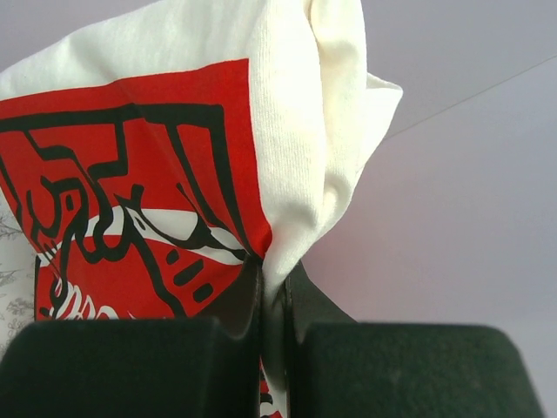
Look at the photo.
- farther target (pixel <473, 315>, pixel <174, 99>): pixel <473, 315>
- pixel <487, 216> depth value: 0.354 metres
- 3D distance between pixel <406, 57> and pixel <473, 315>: 0.266 metres
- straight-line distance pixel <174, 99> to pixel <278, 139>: 0.054 metres
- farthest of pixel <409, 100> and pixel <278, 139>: pixel <409, 100>
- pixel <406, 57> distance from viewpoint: 0.322 metres
